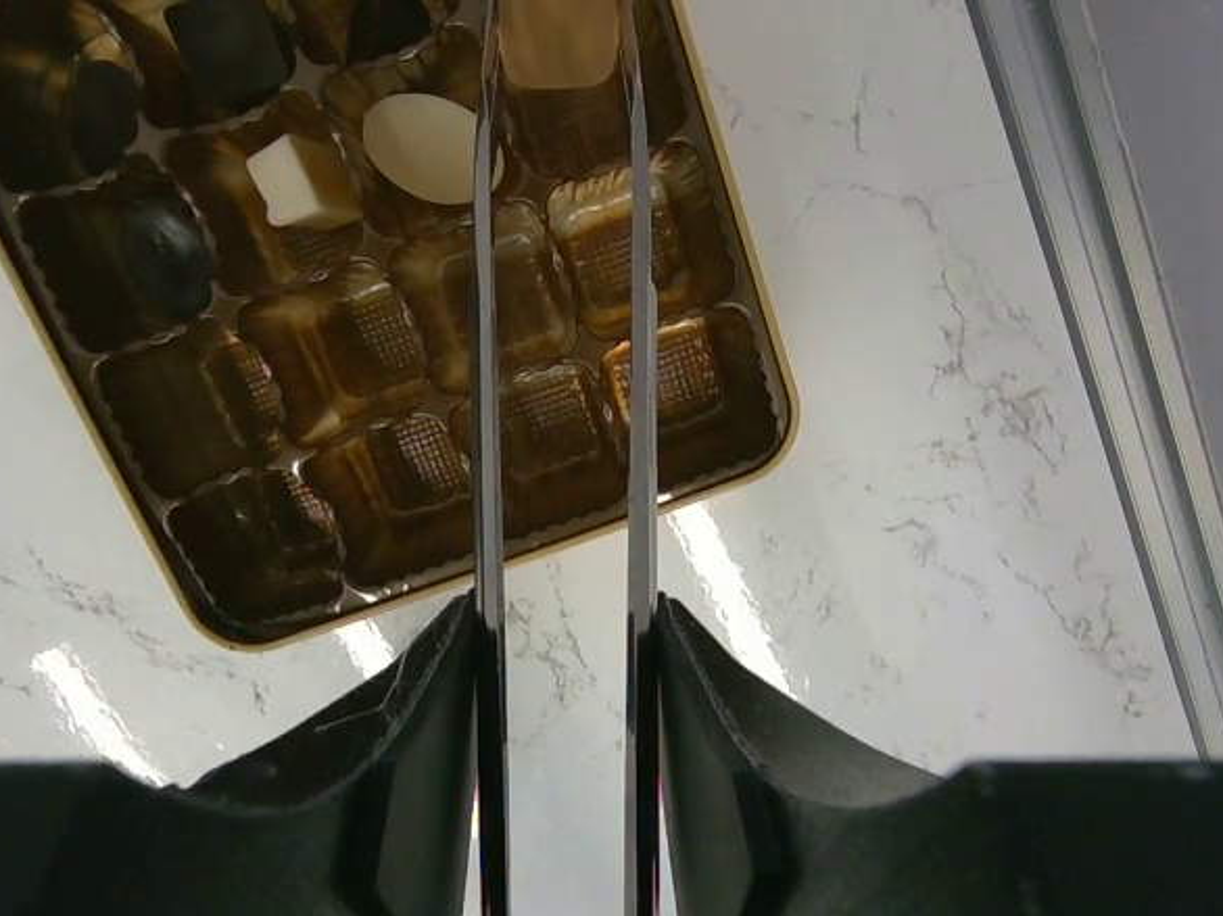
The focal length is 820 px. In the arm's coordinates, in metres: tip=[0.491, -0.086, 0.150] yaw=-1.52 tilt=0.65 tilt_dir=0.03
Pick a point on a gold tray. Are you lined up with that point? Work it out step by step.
Gold tray: pixel (268, 376)
Going straight down, the gripper lands at: (564, 511)
Error right in the image: about -0.080 m
Error up in the image: about 0.038 m
Image right, in the arm's axes = (cos(yaw), sin(yaw)) = (cos(-1.52), sin(-1.52)) = (0.051, -0.999)
Image up, in the arm's axes = (-sin(yaw), cos(yaw)) = (0.999, 0.051)
Move = error right * image right + error up * image up = -0.080 * (0.051, -0.999) + 0.038 * (0.999, 0.051) = (0.034, 0.082) m
Goal = tip + move = (0.491, -0.086) + (0.034, 0.082) = (0.525, -0.004) m
Length of the move = sqrt(0.034^2 + 0.082^2) = 0.089 m
Lined up (within 0.02 m)? 0.089 >= 0.02, so no
